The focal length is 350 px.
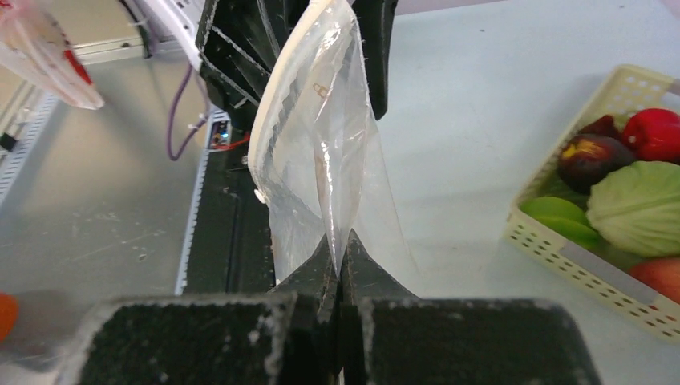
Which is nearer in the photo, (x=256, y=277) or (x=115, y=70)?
(x=256, y=277)

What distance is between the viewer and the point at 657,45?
57.7cm

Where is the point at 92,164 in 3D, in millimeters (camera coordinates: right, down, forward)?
(-428, -51, 585)

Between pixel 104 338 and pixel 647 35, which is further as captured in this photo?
pixel 647 35

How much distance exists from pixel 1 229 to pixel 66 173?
12.0 centimetres

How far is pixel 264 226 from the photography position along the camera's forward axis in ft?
1.573

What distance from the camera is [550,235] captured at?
345 mm

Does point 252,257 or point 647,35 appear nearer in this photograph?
point 252,257

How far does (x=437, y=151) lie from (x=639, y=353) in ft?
1.063

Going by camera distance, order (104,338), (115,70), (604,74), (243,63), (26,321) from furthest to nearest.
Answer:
(115,70) → (604,74) → (26,321) → (243,63) → (104,338)

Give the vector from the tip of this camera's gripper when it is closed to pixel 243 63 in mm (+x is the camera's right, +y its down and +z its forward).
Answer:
(-60, -96, 59)

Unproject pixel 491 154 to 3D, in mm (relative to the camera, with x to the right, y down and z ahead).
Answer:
(216, -58, 501)

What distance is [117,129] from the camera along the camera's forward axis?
625mm

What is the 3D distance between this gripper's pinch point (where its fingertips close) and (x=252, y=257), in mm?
337

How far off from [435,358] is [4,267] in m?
0.686

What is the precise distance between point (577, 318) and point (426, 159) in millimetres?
268

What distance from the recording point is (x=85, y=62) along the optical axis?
755mm

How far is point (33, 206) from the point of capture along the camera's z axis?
21.62 inches

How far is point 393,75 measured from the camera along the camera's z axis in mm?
614

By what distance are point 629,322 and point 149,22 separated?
3.106ft

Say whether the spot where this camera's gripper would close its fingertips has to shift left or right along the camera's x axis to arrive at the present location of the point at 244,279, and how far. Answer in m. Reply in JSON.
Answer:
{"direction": "left", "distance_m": 0.125}

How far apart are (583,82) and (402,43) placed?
0.315m

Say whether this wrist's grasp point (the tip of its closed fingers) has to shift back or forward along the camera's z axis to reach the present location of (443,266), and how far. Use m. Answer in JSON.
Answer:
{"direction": "forward", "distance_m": 0.273}

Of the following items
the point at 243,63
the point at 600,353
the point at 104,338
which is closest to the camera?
the point at 104,338

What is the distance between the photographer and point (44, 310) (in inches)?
17.75

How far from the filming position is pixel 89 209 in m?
0.533

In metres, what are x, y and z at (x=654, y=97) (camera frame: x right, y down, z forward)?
(0.403, -0.125, 0.441)
